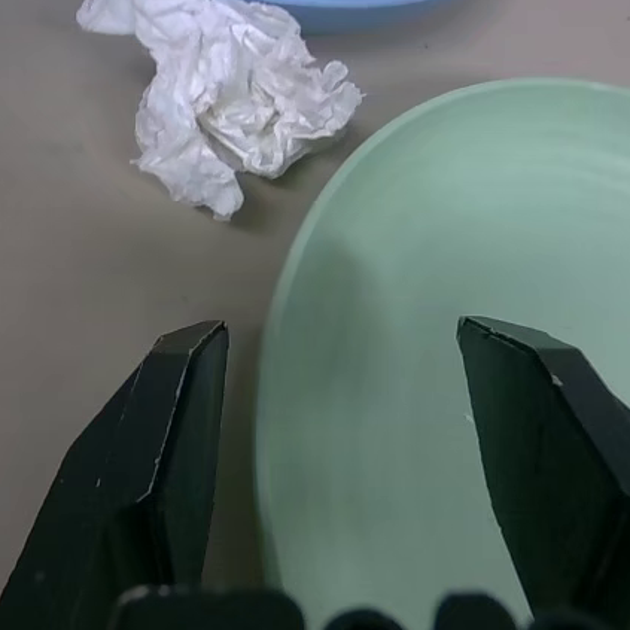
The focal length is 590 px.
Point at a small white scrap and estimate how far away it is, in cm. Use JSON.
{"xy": [237, 100], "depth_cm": 12.6}
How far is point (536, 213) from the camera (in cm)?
15.6
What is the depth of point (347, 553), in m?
0.103
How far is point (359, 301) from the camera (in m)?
0.125
